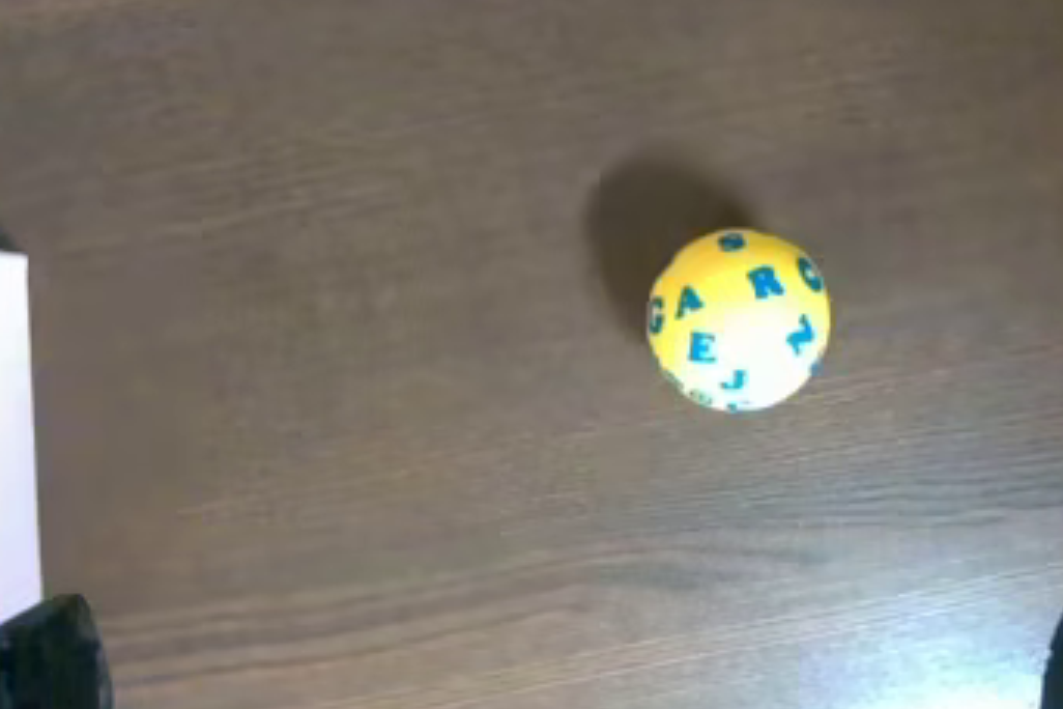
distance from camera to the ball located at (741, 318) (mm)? 342
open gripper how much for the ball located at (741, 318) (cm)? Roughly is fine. 6
